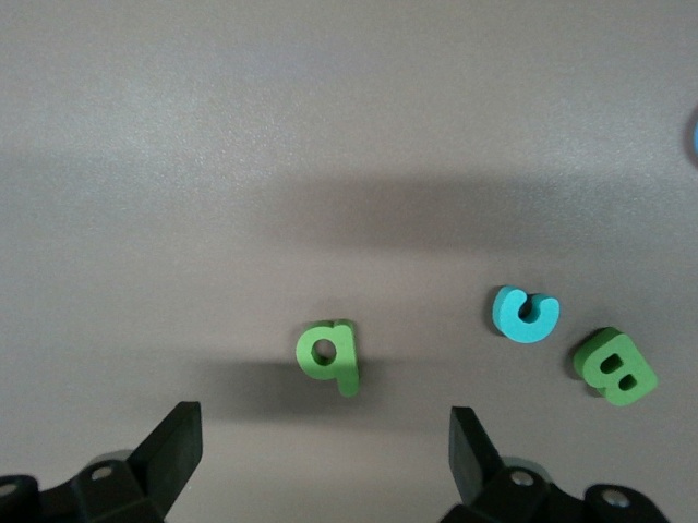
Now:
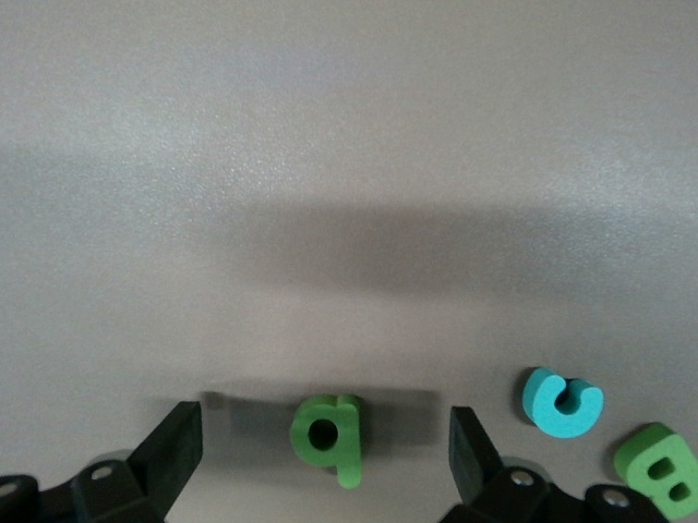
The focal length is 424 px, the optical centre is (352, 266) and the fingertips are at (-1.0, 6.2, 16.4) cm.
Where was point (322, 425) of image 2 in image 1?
[322, 344]
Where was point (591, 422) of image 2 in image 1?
[551, 327]
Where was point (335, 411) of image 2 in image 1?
[333, 332]
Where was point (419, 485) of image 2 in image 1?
[409, 392]
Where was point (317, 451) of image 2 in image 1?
[320, 366]
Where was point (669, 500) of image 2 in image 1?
[619, 390]
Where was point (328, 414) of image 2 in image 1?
[327, 335]
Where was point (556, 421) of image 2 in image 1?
[521, 329]
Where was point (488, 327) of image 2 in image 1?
[463, 262]
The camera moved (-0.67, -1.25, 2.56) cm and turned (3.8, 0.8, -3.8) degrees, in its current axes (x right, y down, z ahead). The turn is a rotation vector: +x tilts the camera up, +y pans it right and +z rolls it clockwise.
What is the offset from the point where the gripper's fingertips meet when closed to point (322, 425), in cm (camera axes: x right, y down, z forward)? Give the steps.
Same point in image 1: (322, 344)
Lens distortion: small
With the camera's turn undone = (322, 344) rotated by (-3.8, -0.8, 3.8) degrees = (309, 371)
Disparity in y = 371 − 425 = -54 px
Pixels from centre = 371 − 266 = 105 px
Depth = (focal length × move down − pixels from centre × move ahead) / disparity = (424 × (-1.25) − 105 × 2.56) / (-54) = (-530 − 268.8) / (-54) = -798.8 / (-54) = 14.8 cm
Right of the camera = (x − centre x) × depth / focal length = (322 − 352) × 14.8 / 424 = -1.0 cm
Down from the camera = (y − centre y) × depth / focal length = (425 − 266) × 14.8 / 424 = 5.6 cm
From the fingertips = (right, down, depth) − fingertips = (-1.0, 5.6, 14.8) − (-1.0, 6.2, 16.4) = (0.0, -0.6, -1.6) cm
Is that point where the fingertips would close? yes
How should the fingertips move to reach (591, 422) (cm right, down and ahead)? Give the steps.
Same point in image 1: (551, 327)
Lens distortion: small
With the camera's turn undone = (551, 327) rotated by (-3.8, -0.8, 3.8) degrees = (541, 369)
Disparity in y = 369 − 422 = -53 px
Pixels from centre = 369 − 266 = 103 px
Depth = (focal length × move down − pixels from centre × move ahead) / disparity = (424 × (-1.25) − 103 × 2.56) / (-53) = (-530 − 263.68) / (-53) = -793.68 / (-53) = 15.0 cm
Right of the camera ≈ 8.6 cm
Down from the camera ≈ 5.6 cm
From the fingertips = (right, down, depth) − fingertips = (8.6, 5.6, 15.0) − (-1.0, 6.2, 16.4) = (9.6, -0.6, -1.4) cm
Is that point where the fingertips would close? no
